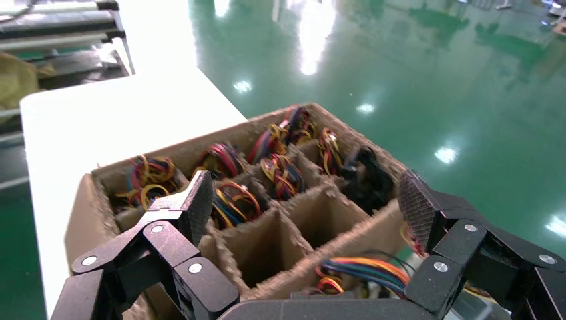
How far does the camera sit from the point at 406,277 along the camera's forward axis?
11.67 inches

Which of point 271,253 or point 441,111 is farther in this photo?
point 441,111

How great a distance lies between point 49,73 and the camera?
1429 mm

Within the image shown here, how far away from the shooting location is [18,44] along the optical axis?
105.6cm

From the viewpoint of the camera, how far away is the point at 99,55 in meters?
1.67

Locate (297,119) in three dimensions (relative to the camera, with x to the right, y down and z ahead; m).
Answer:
(0.022, -0.078, 0.517)

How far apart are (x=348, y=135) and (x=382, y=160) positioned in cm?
7.6

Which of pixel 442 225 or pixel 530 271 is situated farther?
pixel 442 225

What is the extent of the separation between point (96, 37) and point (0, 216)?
0.88m

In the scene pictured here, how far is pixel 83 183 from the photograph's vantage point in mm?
370

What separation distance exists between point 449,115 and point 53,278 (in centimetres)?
255.6

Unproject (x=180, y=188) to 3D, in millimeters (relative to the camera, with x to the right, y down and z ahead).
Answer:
(-143, 34, 398)

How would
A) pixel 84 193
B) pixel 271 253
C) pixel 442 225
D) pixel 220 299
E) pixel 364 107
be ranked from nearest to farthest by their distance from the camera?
pixel 220 299, pixel 442 225, pixel 84 193, pixel 271 253, pixel 364 107

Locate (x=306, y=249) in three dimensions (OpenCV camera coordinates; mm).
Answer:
(26, 102, 345)

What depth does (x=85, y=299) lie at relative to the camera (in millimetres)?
72

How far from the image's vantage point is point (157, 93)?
967 mm

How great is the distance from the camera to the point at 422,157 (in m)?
1.92

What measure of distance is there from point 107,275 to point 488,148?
2.45 m

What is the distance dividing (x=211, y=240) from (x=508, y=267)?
12.08 inches

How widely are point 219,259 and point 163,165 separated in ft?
0.53

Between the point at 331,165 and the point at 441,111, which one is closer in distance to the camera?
the point at 331,165

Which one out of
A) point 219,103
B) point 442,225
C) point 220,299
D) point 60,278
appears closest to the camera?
point 220,299

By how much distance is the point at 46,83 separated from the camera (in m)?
1.43
